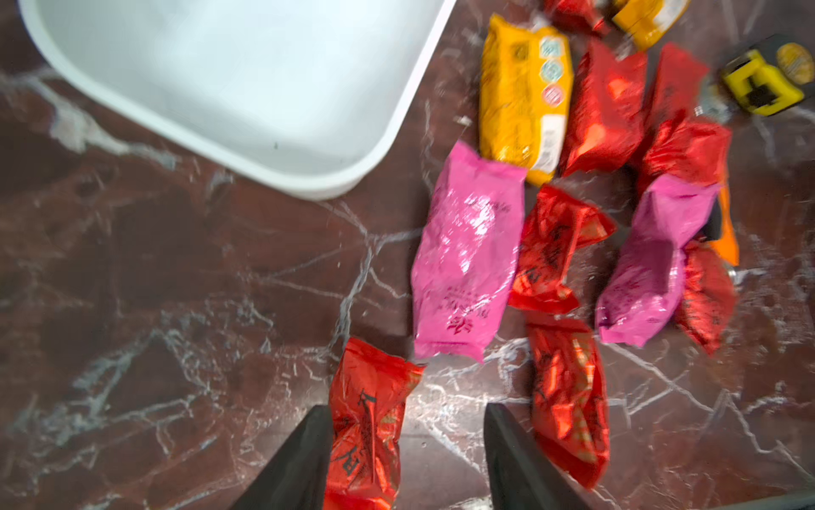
Break down the path from the hand to the crinkled red tea bag located at (604, 131) into its three gripper-frame parts.
About 15.4 cm to the right, 6.7 cm up and 17.6 cm forward.
how much to nudge the hand left or right for the small red tea bag located at (570, 400)
From here, 11.0 cm to the right.
how far do the fingers have to go forward to get to the small red tea bag located at (570, 400)
Roughly 6.7 cm.
